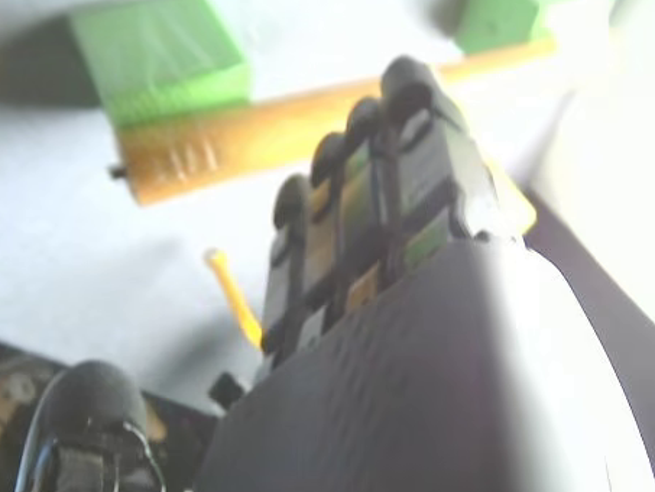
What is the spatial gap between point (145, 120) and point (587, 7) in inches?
10.22

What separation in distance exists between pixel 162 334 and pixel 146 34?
13.89 inches

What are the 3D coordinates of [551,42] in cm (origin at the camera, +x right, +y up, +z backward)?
(13.0, 11.8, -28.2)

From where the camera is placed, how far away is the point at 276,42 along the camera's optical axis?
27.3 centimetres

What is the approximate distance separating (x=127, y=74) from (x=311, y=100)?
0.08 metres

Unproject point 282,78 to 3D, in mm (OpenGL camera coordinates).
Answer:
(-28, 103, -295)

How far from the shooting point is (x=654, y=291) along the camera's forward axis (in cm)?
54.4

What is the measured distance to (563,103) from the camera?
0.51m

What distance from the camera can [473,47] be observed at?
1.058 ft

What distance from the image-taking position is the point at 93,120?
0.26m

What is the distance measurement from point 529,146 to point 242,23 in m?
0.41

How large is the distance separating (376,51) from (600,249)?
42.4cm

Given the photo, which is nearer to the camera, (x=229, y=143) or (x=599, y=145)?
(x=229, y=143)

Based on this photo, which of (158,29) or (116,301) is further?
(116,301)

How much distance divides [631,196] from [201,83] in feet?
1.59

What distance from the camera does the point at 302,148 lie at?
0.713 ft

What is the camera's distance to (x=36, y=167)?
25.9 cm

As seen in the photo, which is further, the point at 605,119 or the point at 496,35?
the point at 605,119

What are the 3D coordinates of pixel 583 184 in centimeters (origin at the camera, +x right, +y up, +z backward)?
(29.4, 7.1, -55.7)

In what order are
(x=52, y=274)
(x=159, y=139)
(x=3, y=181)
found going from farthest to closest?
(x=52, y=274) → (x=3, y=181) → (x=159, y=139)

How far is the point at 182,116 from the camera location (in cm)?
19.7

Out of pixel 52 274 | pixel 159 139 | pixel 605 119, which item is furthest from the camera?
pixel 605 119

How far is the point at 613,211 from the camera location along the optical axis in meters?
0.54
